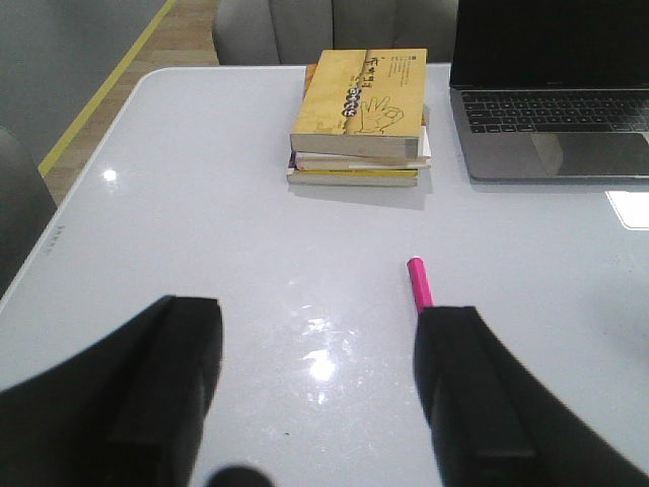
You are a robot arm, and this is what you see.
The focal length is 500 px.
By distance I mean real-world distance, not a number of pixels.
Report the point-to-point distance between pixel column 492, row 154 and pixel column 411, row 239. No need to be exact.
173 millimeters.
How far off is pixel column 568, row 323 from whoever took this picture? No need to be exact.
441 millimeters.
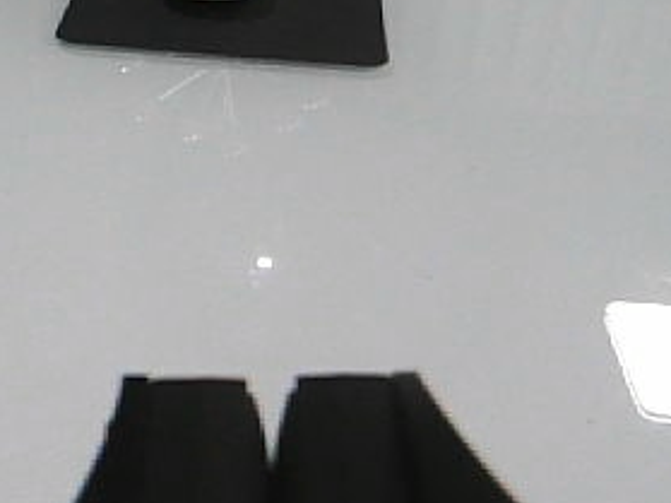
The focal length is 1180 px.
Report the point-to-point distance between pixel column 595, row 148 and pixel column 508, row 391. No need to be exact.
177 millimeters.
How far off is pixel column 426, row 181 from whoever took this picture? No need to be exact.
487 millimeters.
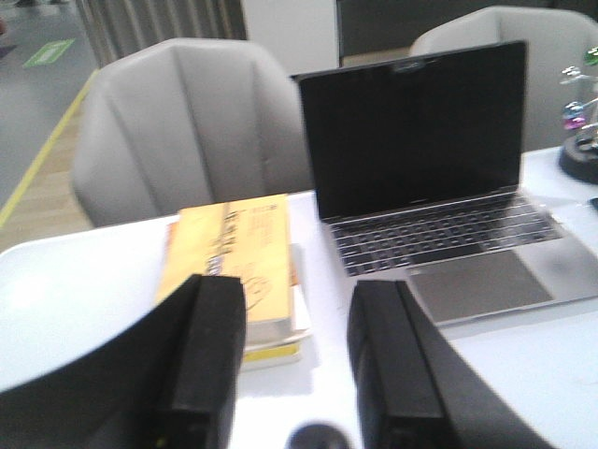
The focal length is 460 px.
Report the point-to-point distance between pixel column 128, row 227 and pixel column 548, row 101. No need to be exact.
796 millimeters.
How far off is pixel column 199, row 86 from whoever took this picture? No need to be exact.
919 millimeters.
